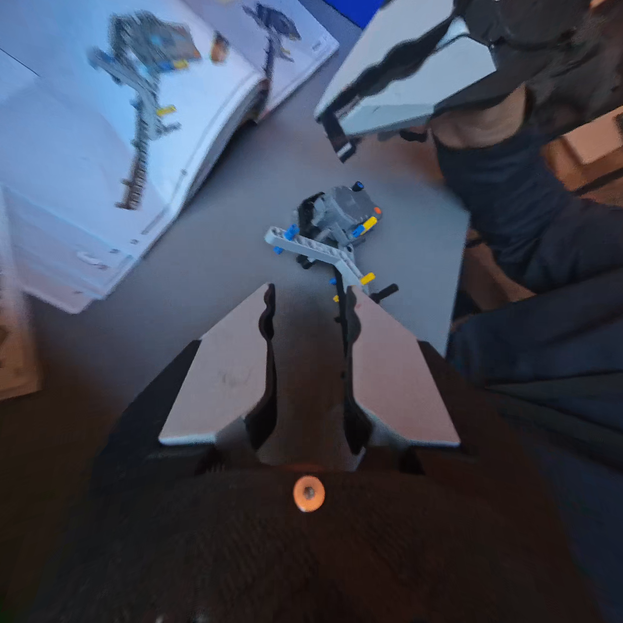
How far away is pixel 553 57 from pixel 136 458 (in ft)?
4.339

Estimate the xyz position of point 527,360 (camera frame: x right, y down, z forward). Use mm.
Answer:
(216, 49, 261)

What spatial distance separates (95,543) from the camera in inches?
1.83

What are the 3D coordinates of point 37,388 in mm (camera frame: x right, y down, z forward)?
(-117, 33, 112)

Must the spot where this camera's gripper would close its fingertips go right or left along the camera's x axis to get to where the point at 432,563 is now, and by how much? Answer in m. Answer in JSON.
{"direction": "right", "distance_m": 0.020}

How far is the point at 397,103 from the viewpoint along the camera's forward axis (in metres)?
0.151

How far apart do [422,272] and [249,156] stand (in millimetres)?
192

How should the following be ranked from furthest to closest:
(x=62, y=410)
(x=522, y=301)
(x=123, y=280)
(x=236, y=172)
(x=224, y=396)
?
1. (x=522, y=301)
2. (x=236, y=172)
3. (x=123, y=280)
4. (x=62, y=410)
5. (x=224, y=396)

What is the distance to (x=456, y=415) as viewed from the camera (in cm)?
6.8

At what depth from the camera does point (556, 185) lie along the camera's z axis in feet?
1.025

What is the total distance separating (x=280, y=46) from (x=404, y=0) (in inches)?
6.01

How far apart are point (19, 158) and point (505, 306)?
43.3cm

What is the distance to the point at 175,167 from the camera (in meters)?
0.151

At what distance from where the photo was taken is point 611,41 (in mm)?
742

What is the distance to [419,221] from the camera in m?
0.290

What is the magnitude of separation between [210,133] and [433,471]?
18.5cm

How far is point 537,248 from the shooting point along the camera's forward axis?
0.339 meters

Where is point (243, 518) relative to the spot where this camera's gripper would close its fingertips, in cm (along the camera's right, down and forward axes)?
(-1.2, 5.2, -10.6)

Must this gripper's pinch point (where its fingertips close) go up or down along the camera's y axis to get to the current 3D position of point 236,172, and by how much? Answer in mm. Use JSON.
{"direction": "up", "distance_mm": 86}

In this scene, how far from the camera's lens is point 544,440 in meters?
0.223

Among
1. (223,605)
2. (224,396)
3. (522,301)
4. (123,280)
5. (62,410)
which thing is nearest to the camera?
(223,605)

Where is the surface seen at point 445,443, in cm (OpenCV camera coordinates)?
(3.2, 3.1, 6.2)

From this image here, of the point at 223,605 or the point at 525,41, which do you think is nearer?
the point at 223,605

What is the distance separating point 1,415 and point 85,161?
127 mm

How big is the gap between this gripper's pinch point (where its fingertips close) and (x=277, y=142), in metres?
0.143

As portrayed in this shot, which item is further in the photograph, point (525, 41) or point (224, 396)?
point (525, 41)

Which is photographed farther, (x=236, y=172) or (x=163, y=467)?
(x=236, y=172)
